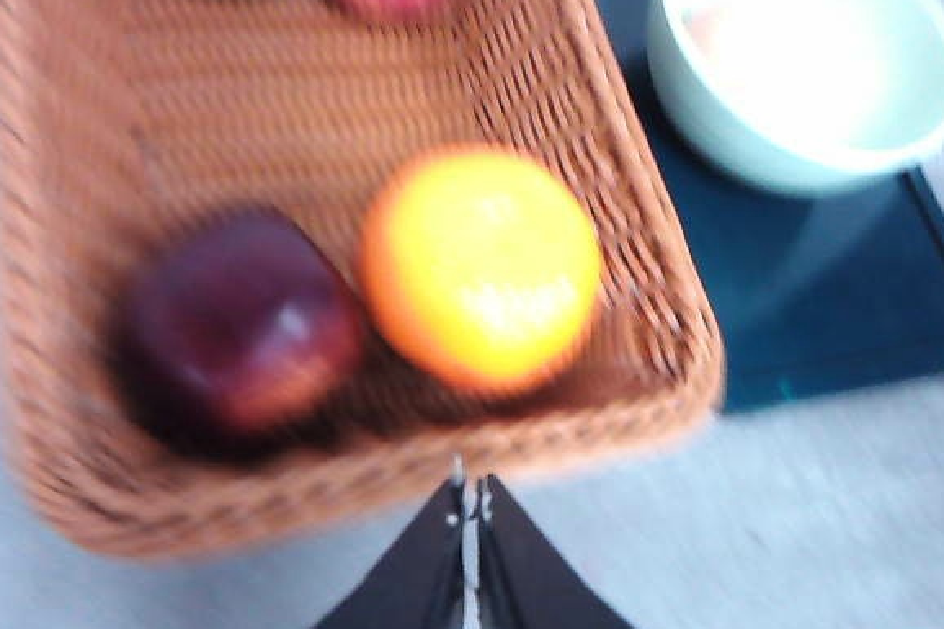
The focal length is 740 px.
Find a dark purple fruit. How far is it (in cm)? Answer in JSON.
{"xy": [240, 325], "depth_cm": 19.1}
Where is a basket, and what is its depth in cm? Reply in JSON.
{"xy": [157, 102], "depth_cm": 27.4}
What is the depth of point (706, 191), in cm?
33.7
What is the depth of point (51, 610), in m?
0.216
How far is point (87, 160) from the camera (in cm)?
22.8
